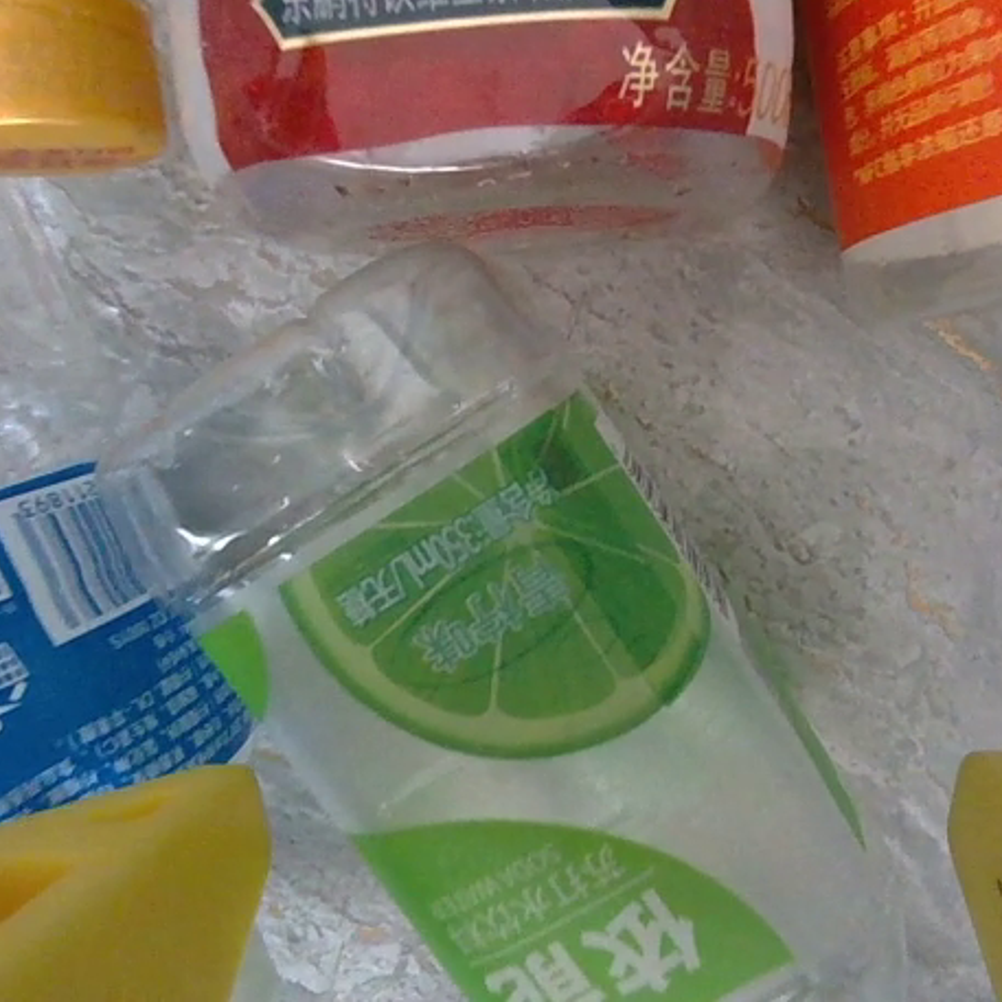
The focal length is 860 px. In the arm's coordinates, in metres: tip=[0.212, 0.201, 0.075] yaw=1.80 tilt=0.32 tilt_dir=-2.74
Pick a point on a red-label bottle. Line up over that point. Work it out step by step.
Red-label bottle: pixel (487, 38)
Where the gripper would land: (610, 788)
Offset right in the picture: about -0.009 m
Offset up in the picture: about 0.076 m
Picture right, in the arm's axes = (cos(yaw), sin(yaw)) = (cos(1.80), sin(1.80)) = (-0.227, 0.974)
Picture up, in the arm's axes = (-sin(yaw), cos(yaw)) = (-0.974, -0.227)
Move = offset right * picture right + offset up * picture up = -0.009 * (-0.227, 0.974) + 0.076 * (-0.974, -0.227) = (-0.072, -0.026) m
Target = tip + move = (0.212, 0.201) + (-0.072, -0.026) = (0.140, 0.175) m
Distance to move = sqrt((-0.072)^2 + (-0.026)^2) = 0.077 m
Lined up already (within 0.02 m)? 0.077 >= 0.02, so no
